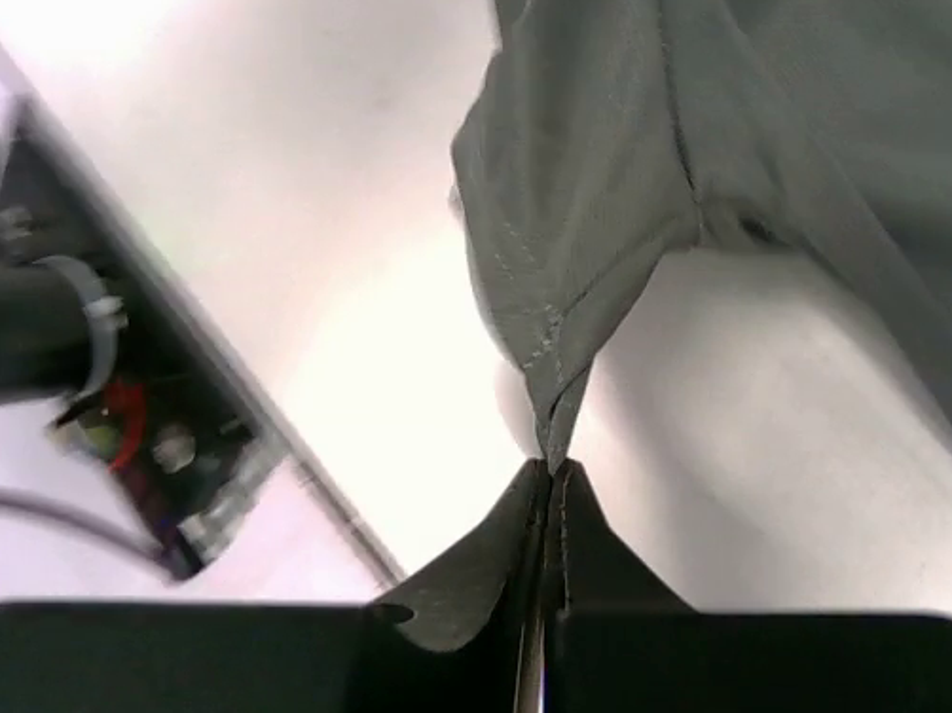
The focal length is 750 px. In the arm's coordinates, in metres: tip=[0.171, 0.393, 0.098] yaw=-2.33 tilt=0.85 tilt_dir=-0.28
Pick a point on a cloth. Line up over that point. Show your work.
Cloth: at (947, 112)
Going straight down, the gripper lands at: (699, 410)
Offset right in the image ≈ 0.063 m
Offset up in the image ≈ 0.080 m
Image right, in the arm's axes = (cos(yaw), sin(yaw)) = (cos(-2.33), sin(-2.33)) = (-0.688, -0.725)
Image up, in the arm's axes = (-sin(yaw), cos(yaw)) = (0.725, -0.688)
Move = offset right × image right + offset up × image up = 0.063 × (-0.688, -0.725) + 0.080 × (0.725, -0.688) = (0.015, -0.101) m
Goal = tip + move = (0.171, 0.393) + (0.015, -0.101) = (0.186, 0.292) m
Length of the move = √(0.015² + (-0.101)²) = 0.102 m
Lined up already (within 0.02 m)? 0.102 ≥ 0.02, so no
